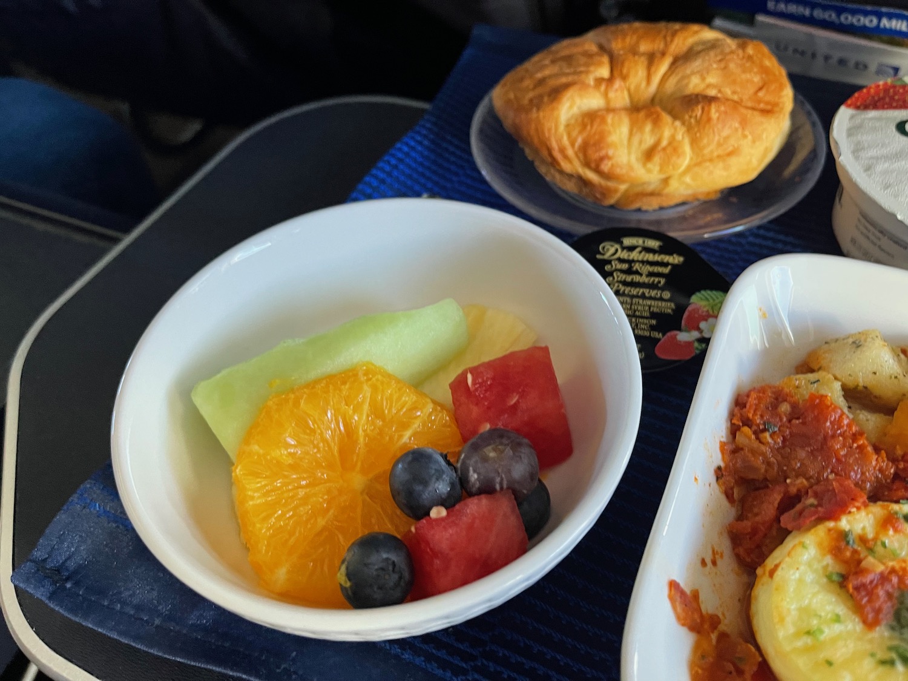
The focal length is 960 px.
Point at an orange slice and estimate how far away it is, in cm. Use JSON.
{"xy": [328, 474], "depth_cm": 22.3}
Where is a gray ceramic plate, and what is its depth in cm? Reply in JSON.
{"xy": [666, 221], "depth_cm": 30.7}
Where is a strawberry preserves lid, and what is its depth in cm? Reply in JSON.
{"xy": [658, 290], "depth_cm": 27.7}
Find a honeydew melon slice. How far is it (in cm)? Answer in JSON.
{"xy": [332, 355], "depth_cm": 24.5}
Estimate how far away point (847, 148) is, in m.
0.272
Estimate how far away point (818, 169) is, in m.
0.310
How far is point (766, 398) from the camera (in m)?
0.234
